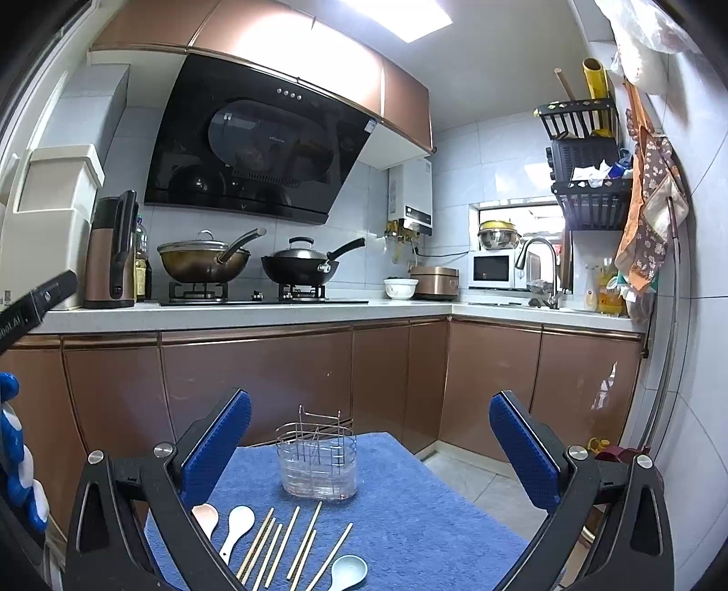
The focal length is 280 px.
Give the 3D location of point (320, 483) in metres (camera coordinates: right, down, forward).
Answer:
(-0.089, 0.306, 0.419)

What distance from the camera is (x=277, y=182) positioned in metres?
1.029

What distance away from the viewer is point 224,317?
1.875 feet

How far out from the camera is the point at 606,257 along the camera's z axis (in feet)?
3.626

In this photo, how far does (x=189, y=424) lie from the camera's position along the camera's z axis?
51.6 centimetres

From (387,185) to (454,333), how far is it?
105.5 centimetres

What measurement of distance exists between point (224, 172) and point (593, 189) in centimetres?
139.9

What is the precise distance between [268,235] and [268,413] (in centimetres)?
83.3

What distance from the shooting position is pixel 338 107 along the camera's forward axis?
0.916m

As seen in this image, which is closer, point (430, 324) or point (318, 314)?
point (318, 314)

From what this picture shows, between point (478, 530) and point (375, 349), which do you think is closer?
point (478, 530)

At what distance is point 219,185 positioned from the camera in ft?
2.995

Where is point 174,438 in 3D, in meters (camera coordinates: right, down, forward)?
(-0.459, 0.302, 0.486)

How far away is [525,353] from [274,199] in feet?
4.088

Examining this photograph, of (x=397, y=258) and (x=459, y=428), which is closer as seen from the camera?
(x=459, y=428)

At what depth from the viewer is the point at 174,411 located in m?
0.493

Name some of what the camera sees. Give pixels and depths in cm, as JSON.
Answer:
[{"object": "towel", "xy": [410, 509], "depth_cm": 41.0}, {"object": "holder", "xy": [319, 459], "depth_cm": 43.4}]

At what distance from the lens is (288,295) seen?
1.033 m
